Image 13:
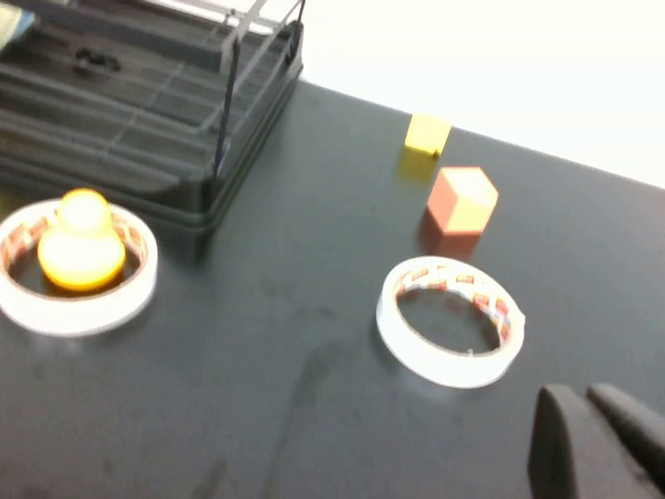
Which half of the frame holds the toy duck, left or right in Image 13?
left
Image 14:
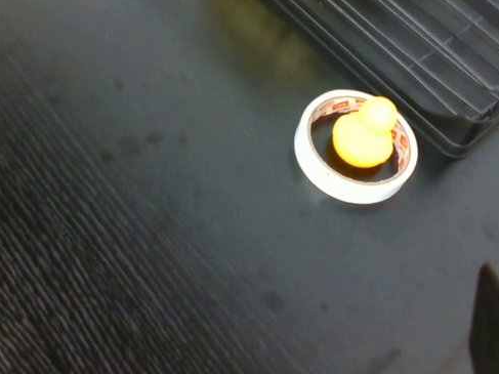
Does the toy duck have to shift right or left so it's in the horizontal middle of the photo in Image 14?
left
